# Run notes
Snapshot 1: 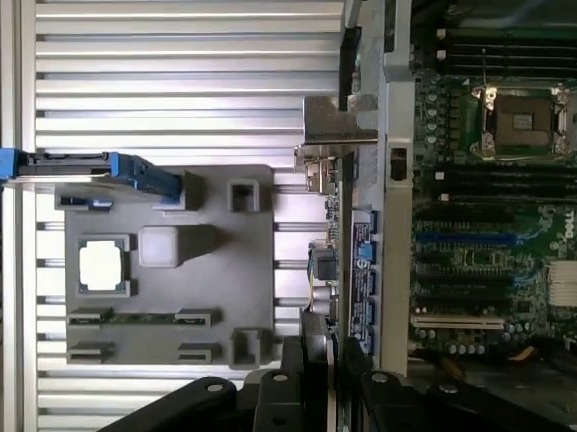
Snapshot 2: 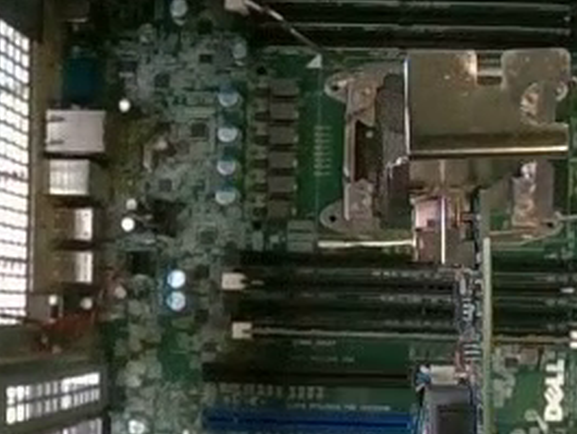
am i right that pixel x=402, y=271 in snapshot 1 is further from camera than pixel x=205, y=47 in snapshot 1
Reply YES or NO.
NO
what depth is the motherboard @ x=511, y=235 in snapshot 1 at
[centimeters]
Somewhere near 38.0 cm.
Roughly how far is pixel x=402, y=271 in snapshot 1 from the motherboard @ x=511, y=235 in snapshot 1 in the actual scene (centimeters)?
Approximately 20.7 cm.
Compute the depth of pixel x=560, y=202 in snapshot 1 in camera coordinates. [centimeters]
37.8 cm from the camera.
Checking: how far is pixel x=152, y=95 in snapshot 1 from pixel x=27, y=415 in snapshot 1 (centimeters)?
Close to 37.0 cm.
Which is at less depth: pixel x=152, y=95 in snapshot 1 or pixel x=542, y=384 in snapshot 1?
Going with pixel x=542, y=384 in snapshot 1.
